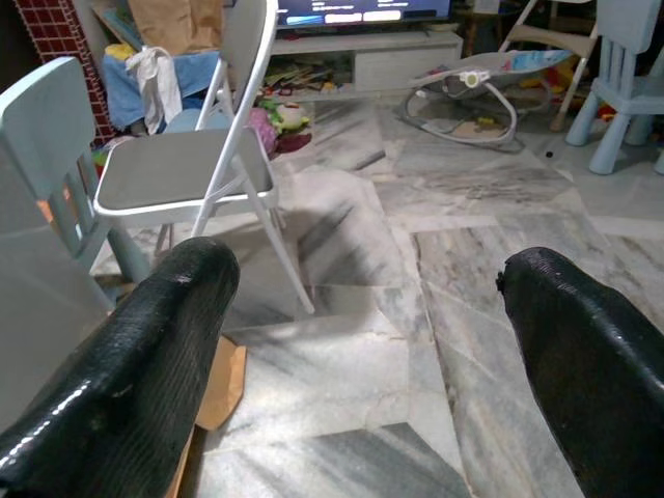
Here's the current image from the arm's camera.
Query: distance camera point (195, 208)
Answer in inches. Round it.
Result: 32 inches
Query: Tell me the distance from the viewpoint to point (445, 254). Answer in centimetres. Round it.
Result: 123 centimetres
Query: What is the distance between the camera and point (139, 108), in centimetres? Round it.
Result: 164 centimetres
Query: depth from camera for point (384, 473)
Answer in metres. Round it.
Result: 0.79 metres
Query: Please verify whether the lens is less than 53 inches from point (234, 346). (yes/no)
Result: yes
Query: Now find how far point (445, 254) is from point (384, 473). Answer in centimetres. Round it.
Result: 64 centimetres
